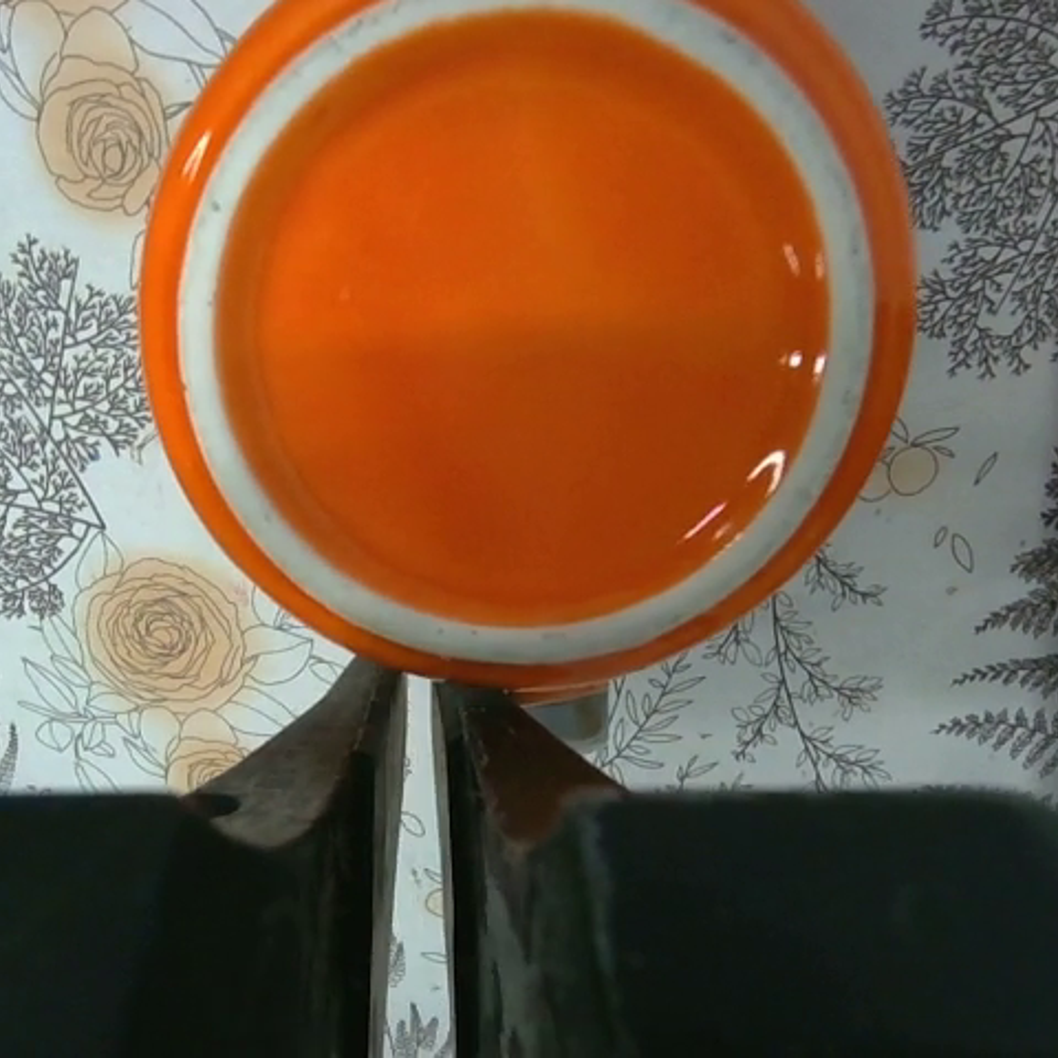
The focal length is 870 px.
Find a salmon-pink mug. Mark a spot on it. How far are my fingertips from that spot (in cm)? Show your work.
Where the fingertips would meet: at (412, 650), depth ≈ 14.9 cm
Salmon-pink mug: at (530, 292), depth ≈ 9.0 cm
Ahead = object depth − fingertip depth = 9.0 − 14.9 = -5.9 cm
Right of the fingertips ≈ 1.3 cm
Down from the fingertips ≈ -4.5 cm
Distance = √(ahead² + right² + down²) = √((-5.9)² + 1.3² + (-4.5)²) = 7.5 cm
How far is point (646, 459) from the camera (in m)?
0.095
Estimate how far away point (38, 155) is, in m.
0.165
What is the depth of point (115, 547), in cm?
19.3
